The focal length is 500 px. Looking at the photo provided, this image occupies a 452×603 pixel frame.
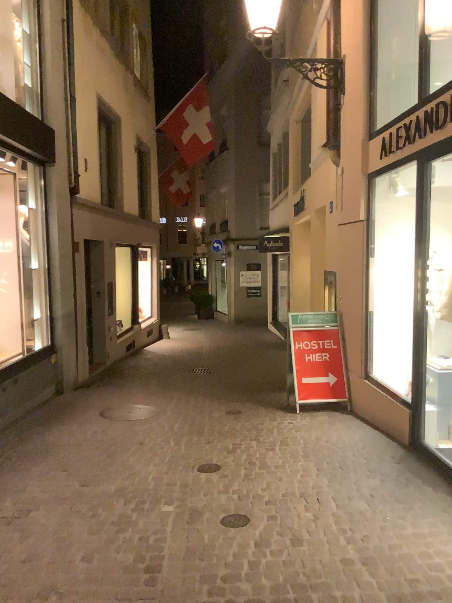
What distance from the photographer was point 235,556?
110 inches

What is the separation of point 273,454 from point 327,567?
171cm

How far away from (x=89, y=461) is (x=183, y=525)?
56.4 inches

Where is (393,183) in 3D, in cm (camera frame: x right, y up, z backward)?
(149, 99, -444)

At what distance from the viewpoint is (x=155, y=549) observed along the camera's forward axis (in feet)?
9.50

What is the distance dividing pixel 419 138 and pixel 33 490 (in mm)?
4055

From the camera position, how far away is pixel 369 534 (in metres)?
2.99

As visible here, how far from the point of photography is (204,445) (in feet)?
15.4

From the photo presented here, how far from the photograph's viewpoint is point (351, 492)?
3.56 metres

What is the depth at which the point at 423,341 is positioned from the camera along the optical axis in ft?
13.6

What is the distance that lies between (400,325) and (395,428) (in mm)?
930

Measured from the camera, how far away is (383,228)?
15.1ft

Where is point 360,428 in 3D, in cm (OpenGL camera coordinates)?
(134, -132, -495)

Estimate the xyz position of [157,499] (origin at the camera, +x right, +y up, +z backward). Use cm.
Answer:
(-48, -145, -356)

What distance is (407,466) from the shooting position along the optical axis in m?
3.95

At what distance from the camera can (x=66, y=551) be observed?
287cm
